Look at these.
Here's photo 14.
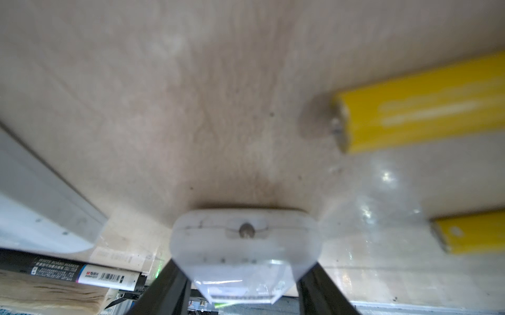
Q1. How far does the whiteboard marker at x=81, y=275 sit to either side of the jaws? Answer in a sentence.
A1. Centering the tool tip on the whiteboard marker at x=81, y=275 calls for a sideways translation of 0.162 m to the left.

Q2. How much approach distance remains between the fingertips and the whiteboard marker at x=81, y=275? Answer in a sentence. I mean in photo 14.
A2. In the gripper's forward direction, the gap from the tips to the whiteboard marker at x=81, y=275 measures 0.049 m.

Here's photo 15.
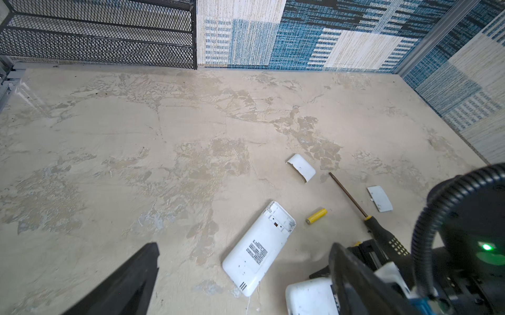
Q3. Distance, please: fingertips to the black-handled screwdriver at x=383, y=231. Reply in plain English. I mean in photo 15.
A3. Distance from the fingertips to the black-handled screwdriver at x=383, y=231: 0.331 m.

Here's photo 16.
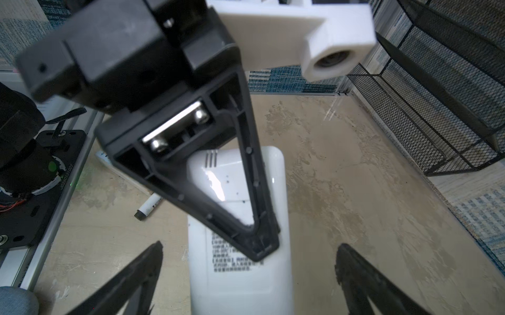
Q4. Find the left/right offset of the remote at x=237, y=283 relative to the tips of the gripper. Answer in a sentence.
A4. The left/right gap between the gripper fingers and the remote at x=237, y=283 measures 0.005 m to the left.

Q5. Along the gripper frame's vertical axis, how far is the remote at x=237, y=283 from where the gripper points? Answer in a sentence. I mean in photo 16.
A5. In the wrist camera image, the vertical offset of the remote at x=237, y=283 from the gripper's pointing line is 0.005 m down.

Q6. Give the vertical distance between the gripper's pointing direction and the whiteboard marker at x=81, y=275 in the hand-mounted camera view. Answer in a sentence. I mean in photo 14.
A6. In the gripper's frame, the whiteboard marker at x=81, y=275 sits relative to its pointing line, up or down, at 0.099 m down.

